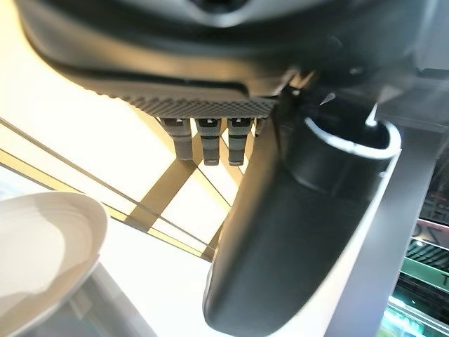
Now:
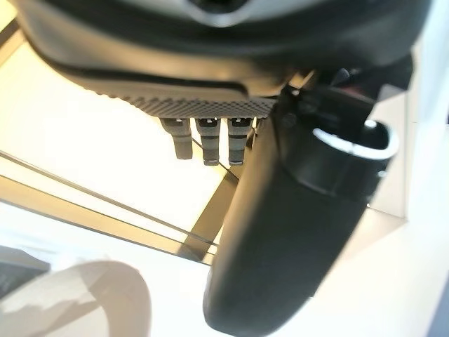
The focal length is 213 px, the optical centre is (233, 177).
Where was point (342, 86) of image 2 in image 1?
on the gripper
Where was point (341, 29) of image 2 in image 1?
on the gripper
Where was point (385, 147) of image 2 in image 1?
on the gripper
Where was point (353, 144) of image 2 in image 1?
on the gripper
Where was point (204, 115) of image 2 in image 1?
on the gripper
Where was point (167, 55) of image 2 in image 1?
on the gripper
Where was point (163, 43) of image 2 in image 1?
on the gripper
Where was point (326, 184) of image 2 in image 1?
on the gripper
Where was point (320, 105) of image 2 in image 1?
on the gripper
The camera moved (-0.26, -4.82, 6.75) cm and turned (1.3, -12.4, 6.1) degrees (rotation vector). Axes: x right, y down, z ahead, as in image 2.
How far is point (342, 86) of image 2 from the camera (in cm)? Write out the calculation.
Same point in image 1: it moves with the camera, so can't triangulate
Estimated depth ≈ 5.0 cm
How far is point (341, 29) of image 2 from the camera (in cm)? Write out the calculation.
Same point in image 1: it moves with the camera, so can't triangulate
Estimated depth ≈ 3.8 cm
